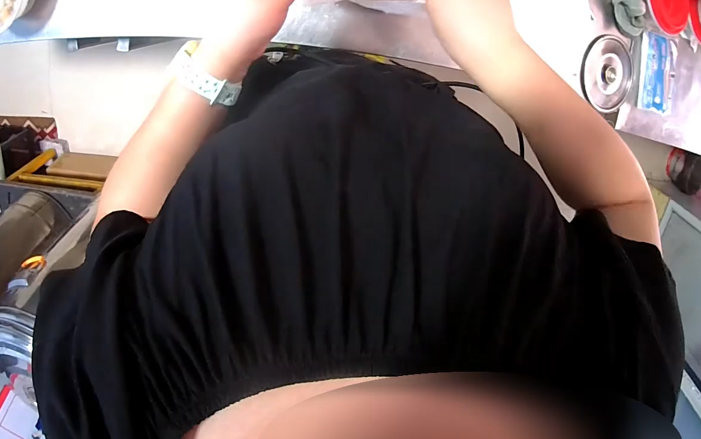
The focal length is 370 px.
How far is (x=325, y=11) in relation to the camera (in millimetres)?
475

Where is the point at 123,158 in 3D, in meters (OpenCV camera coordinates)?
(-0.224, -0.054, 0.312)

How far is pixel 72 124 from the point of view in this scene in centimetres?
116.4

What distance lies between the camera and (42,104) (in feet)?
3.630

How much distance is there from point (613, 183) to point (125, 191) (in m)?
0.455

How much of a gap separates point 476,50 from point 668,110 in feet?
2.171

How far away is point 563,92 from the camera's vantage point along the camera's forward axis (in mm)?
274

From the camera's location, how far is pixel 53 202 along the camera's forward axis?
93.6cm

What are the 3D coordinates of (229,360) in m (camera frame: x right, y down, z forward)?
(-0.055, 0.068, 0.158)

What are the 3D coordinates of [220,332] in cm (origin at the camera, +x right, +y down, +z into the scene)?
(-6.1, 5.5, 16.3)

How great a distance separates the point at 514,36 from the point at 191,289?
12.04 inches

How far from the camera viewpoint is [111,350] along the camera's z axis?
147 millimetres

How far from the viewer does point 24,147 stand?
1275 millimetres

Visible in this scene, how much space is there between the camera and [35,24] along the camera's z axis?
1.331 feet

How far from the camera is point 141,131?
0.994 feet
